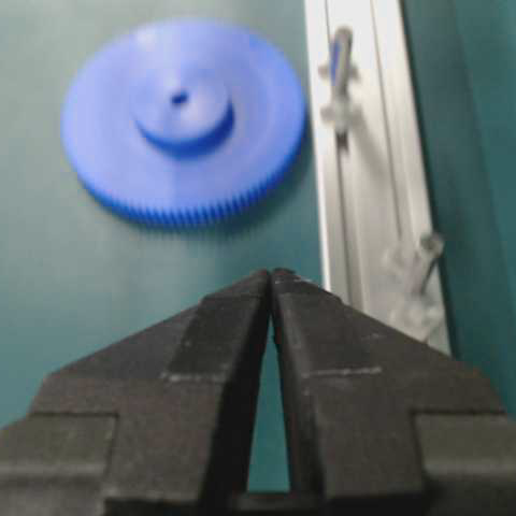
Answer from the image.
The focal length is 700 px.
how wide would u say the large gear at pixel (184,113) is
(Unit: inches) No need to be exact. approx. 6in
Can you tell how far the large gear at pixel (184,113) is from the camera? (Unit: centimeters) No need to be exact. approx. 42cm
